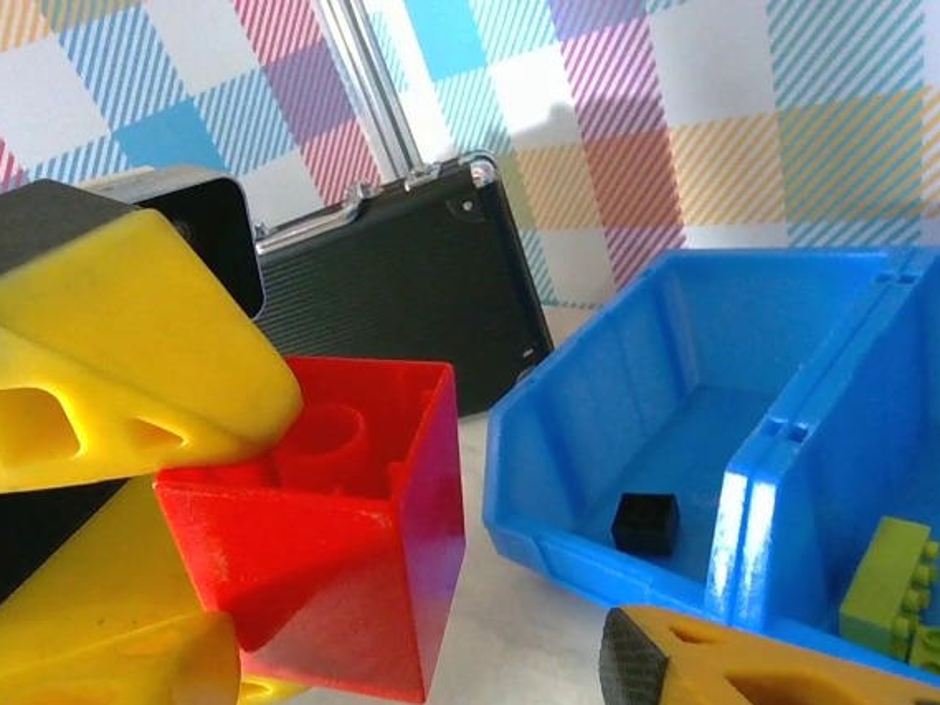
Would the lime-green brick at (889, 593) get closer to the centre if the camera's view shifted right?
yes

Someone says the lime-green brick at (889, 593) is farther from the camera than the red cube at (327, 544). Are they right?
yes

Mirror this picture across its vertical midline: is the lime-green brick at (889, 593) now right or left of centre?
left

